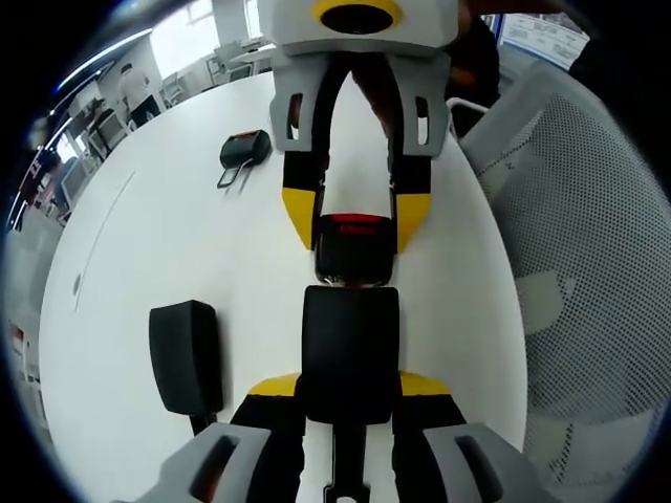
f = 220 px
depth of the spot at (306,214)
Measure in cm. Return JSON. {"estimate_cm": 13.3}
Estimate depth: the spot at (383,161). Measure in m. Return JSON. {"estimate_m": 0.202}
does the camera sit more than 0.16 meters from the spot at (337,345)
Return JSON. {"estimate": false}
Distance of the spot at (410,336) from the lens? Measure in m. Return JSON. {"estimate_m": 0.132}
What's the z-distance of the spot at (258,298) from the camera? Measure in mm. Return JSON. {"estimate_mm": 145}
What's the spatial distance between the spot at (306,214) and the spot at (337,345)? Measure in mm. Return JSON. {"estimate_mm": 79}
